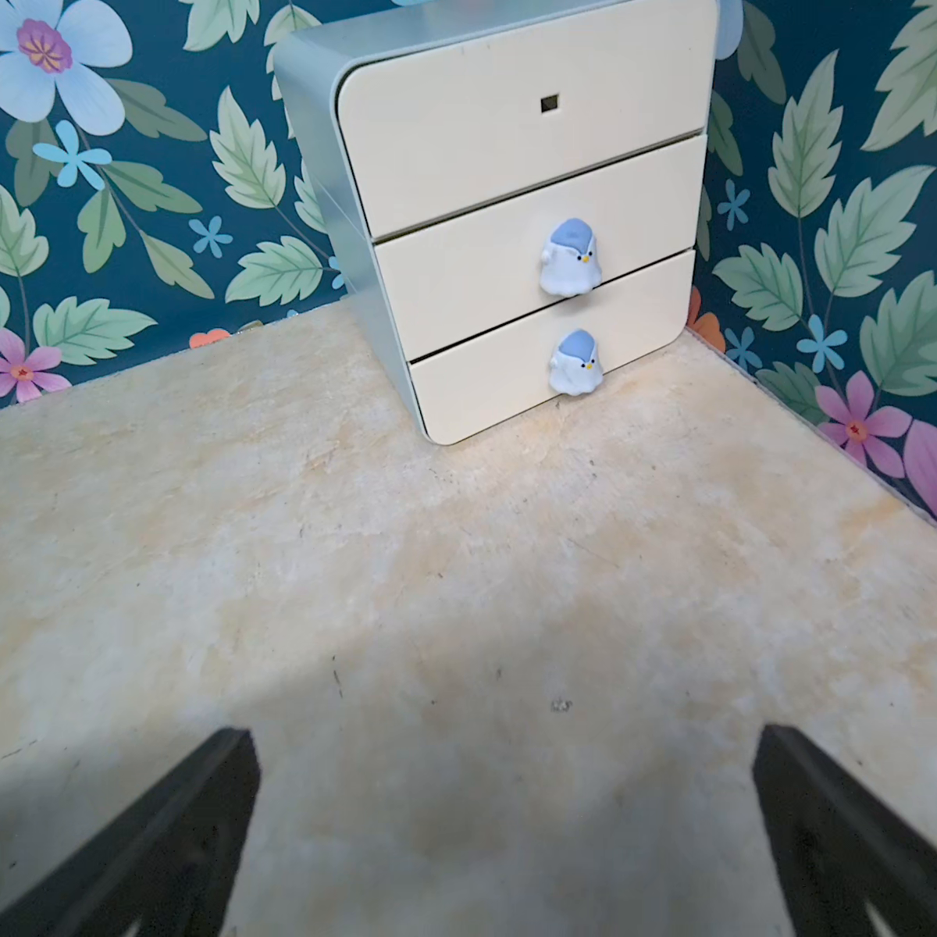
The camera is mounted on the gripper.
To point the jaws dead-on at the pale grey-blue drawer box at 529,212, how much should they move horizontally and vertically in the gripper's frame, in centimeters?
right: 1.7 centimeters; up: 7.7 centimeters
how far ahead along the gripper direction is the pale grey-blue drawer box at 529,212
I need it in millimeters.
186 millimeters
